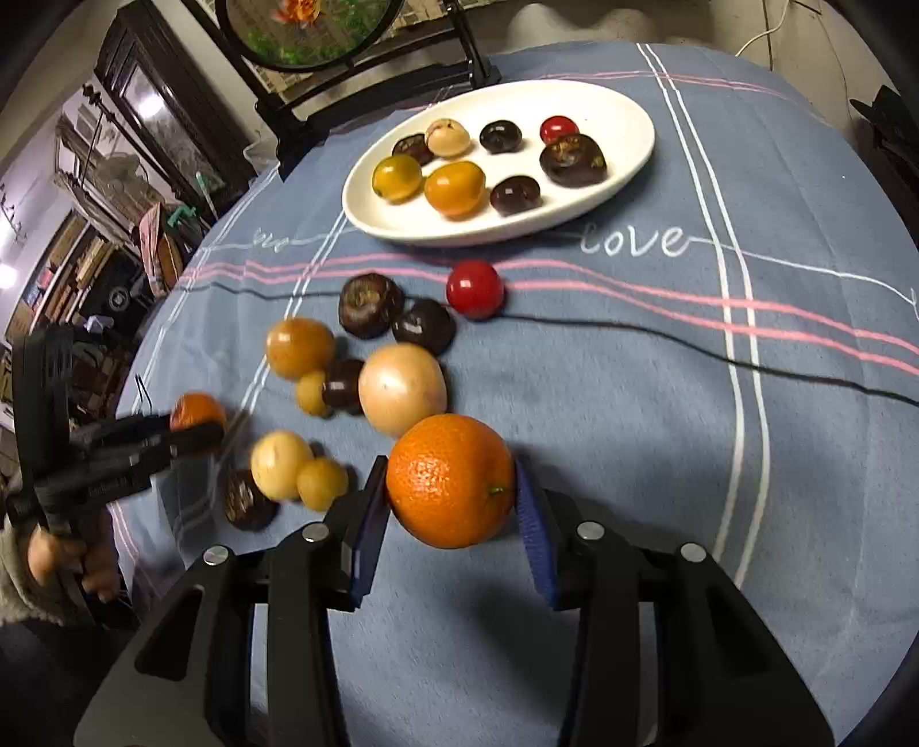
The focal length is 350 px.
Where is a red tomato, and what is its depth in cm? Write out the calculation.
Location: (474, 284)
Edges: (449, 275), (502, 302)
Apparent size = sqrt((502 - 449)**2 + (302 - 275)**2) = 59 px
Physical size ~ 3.1 cm
Depth = focal length * physical size / apparent size = 350 * 3.1 / 59 = 18.4 cm
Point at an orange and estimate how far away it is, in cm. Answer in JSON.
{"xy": [451, 468], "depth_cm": 9.7}
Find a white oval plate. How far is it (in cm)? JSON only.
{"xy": [604, 115], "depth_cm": 22.2}
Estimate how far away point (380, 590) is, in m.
0.139
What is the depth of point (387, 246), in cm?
25.3
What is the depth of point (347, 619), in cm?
13.5
